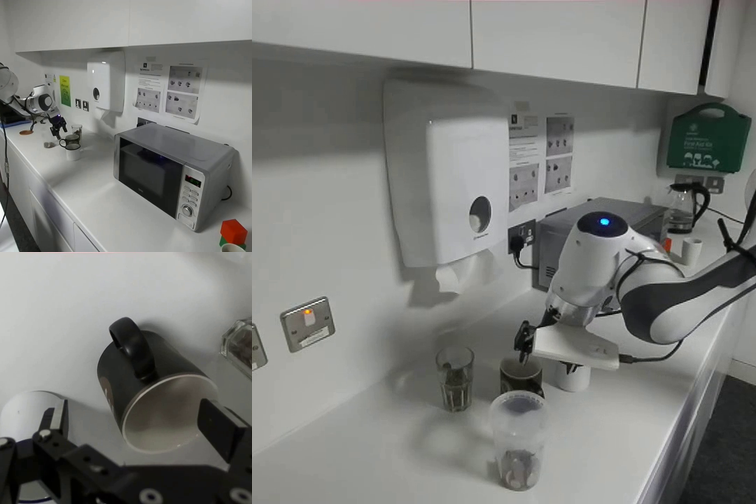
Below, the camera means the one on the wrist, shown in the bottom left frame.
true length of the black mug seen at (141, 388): 4.6 inches
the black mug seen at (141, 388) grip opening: 3.3 inches
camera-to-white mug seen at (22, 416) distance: 9.7 inches
